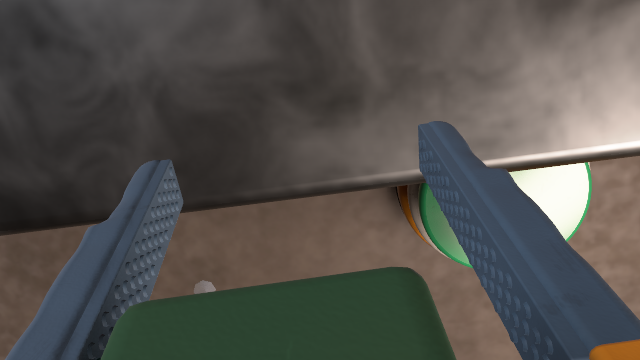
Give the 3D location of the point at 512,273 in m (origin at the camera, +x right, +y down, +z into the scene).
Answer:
(0.037, 0.018, 0.096)

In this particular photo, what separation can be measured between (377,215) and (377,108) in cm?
101.3

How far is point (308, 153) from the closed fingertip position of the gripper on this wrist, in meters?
0.128

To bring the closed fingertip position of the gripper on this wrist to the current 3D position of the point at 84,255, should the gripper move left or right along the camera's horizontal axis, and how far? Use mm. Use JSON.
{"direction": "left", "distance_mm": 48}

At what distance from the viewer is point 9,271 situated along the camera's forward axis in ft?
4.538

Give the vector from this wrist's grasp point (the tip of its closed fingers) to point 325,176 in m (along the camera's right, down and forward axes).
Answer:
(0.011, 0.003, 0.132)

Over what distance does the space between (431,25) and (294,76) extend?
0.257 feet

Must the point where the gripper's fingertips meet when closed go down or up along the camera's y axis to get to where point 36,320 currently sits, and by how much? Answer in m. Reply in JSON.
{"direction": "down", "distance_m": 0.033}

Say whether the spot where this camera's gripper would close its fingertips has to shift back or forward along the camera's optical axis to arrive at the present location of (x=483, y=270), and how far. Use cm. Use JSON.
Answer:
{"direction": "back", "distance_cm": 5.6}

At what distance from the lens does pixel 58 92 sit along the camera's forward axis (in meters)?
0.287

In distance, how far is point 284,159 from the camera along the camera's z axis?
29.8cm

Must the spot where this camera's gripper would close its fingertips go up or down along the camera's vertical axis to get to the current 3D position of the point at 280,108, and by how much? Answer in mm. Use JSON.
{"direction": "up", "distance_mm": 35}

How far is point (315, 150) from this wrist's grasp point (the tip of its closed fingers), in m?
0.127

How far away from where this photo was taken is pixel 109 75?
0.927 feet

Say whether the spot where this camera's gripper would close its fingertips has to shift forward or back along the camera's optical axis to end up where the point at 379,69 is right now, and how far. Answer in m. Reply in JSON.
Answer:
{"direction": "forward", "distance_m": 0.108}

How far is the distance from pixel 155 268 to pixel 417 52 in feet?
0.632

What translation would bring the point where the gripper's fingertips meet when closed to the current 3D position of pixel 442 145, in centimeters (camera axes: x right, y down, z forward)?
(4.3, -0.5, -2.1)

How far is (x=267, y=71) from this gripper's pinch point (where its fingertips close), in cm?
12.5

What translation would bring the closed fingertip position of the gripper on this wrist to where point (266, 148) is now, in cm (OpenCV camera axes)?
(-2.4, -1.3, 12.7)

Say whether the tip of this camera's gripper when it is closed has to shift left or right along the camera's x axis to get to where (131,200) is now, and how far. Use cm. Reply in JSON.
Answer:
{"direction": "left", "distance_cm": 4.5}
